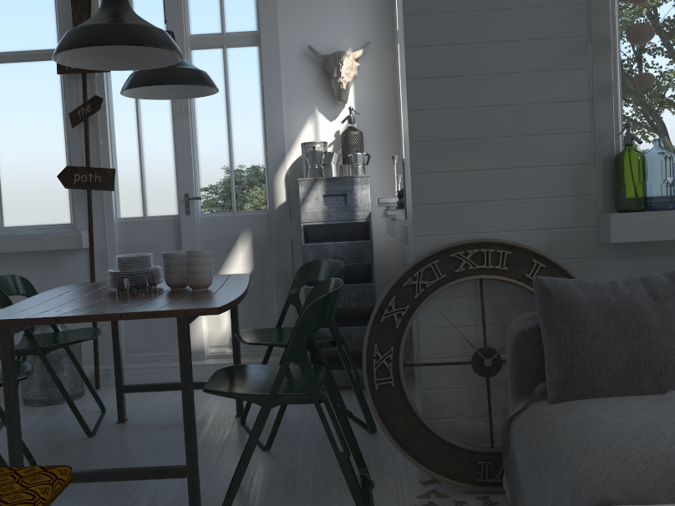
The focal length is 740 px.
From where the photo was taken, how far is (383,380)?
11.3 feet

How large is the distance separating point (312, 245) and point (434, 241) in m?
1.75

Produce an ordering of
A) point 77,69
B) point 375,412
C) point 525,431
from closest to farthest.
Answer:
1. point 525,431
2. point 375,412
3. point 77,69

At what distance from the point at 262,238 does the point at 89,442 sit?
217 centimetres

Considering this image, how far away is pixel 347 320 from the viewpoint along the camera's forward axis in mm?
5508

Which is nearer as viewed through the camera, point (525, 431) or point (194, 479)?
point (525, 431)

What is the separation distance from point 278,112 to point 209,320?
175 centimetres

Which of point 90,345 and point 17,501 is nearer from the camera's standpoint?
point 17,501

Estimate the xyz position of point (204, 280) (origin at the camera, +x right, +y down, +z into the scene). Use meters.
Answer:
(-0.69, 0.14, 3.84)

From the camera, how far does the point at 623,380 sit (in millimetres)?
2864

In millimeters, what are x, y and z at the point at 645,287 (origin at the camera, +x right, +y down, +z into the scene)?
(1239, 139, 3016)

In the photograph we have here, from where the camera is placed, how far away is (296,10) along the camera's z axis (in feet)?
18.9

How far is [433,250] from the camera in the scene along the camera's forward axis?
3467mm

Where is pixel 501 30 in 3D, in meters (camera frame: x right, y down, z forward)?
(0.77, -1.04, 3.46)

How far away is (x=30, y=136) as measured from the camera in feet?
19.3

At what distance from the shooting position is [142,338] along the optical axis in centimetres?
597

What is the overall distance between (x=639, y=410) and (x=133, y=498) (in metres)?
2.28

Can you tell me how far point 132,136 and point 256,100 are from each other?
1.03 m

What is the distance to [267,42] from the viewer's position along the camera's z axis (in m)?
5.75

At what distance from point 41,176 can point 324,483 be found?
3.71 metres

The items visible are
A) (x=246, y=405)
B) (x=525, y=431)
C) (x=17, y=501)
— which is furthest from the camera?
(x=246, y=405)

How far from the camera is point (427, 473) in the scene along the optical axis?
3.36m

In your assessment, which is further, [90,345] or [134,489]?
[90,345]
